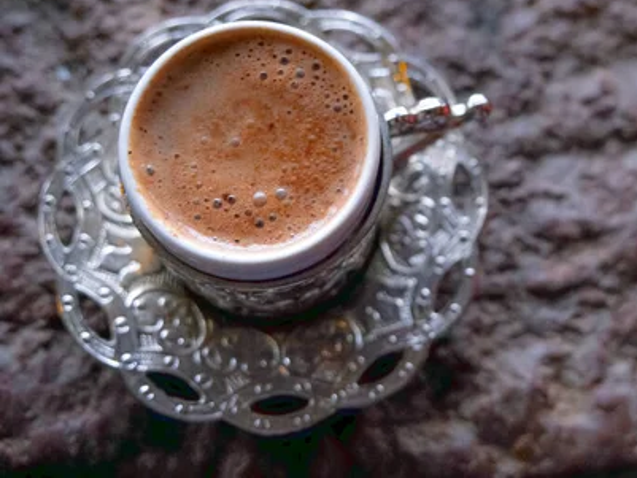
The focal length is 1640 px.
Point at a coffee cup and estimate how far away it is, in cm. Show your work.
Pixel: (254, 164)
Edge pixels: (213, 27), (299, 307)
Span in the image = sqrt((299 - 213)^2 + (307 - 27)^2) = 293 px
Real span ≈ 7.1 cm
Distance from the camera = focal length * real span / span in the image = 1640 * 7.1 / 293 = 39.7 cm
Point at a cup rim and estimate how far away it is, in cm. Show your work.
Pixel: (254, 256)
Edge pixels: (191, 265), (347, 59)
Span in the image = sqrt((347 - 191)^2 + (265 - 59)^2) = 258 px
Real span ≈ 6.1 cm
Distance from the camera = focal length * real span / span in the image = 1640 * 6.1 / 258 = 38.8 cm
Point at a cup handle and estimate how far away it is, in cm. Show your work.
Pixel: (431, 121)
Edge pixels: (391, 137), (488, 100)
Span in the image = sqrt((488 - 391)^2 + (137 - 100)^2) = 104 px
Real span ≈ 2.6 cm
Distance from the camera = focal length * real span / span in the image = 1640 * 2.6 / 104 = 41.0 cm
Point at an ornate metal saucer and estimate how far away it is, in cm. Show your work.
Pixel: (240, 348)
Edge pixels: (56, 281), (478, 231)
Span in the image = sqrt((478 - 56)^2 + (281 - 231)^2) = 425 px
Real span ≈ 11.3 cm
Distance from the camera = focal length * real span / span in the image = 1640 * 11.3 / 425 = 43.6 cm
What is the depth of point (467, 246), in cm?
44.4
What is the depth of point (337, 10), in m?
0.47
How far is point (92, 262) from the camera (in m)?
0.43
